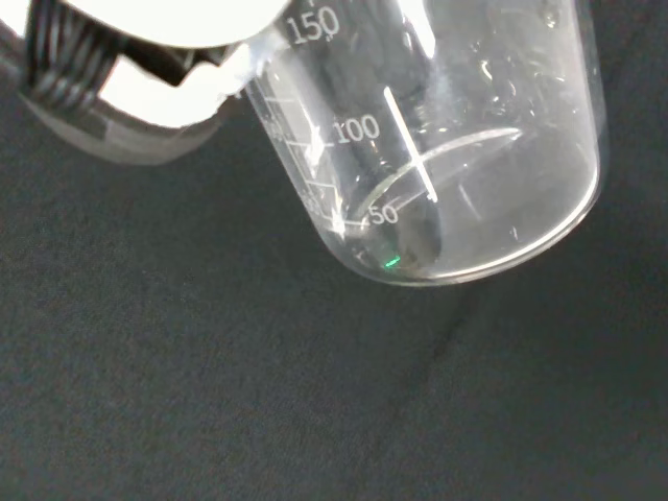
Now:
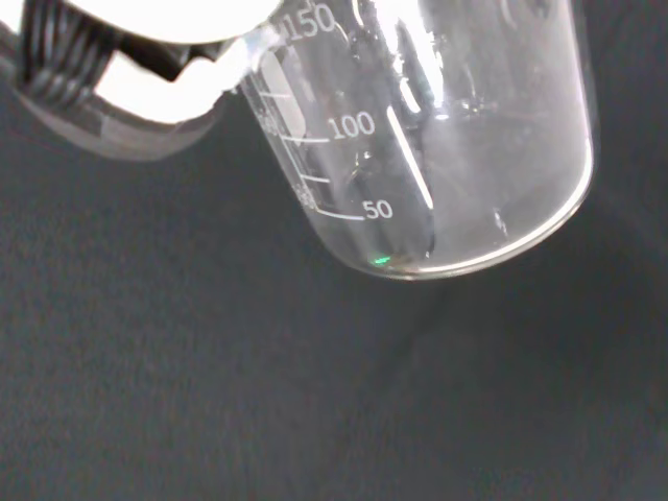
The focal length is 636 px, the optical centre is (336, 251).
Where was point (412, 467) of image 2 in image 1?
out of view
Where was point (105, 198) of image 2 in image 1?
[49, 202]
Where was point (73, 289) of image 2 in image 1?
[14, 311]
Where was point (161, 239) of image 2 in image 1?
[118, 250]
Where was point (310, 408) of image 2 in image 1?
[306, 449]
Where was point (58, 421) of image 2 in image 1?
[3, 467]
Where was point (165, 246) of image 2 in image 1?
[123, 258]
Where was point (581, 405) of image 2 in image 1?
[635, 441]
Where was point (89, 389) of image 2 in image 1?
[38, 430]
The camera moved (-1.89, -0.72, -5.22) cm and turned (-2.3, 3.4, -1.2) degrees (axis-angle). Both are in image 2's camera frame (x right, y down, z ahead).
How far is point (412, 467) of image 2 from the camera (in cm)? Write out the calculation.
Same point in image 1: out of view, so can't triangulate
Depth by eye ≈ 38.8 cm
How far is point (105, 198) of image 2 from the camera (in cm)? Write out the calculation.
Same point in image 1: (49, 202)
Lens distortion: small
Corrected for the turn = (49, 202) rotated by (2.3, -3.4, 1.2) degrees = (2, 168)
Shift in x = 2 - 105 = -103 px
Pixels from centre = 2 - 336 = -334 px
Depth = (focal length × move right - pixels from centre × move ahead) / shift = (636 × (-1.89) - (-334) × (-5.22)) / (-103) = (-1202.04 - 1743.48) / (-103) = -2945.52 / (-103) = 28.6 cm
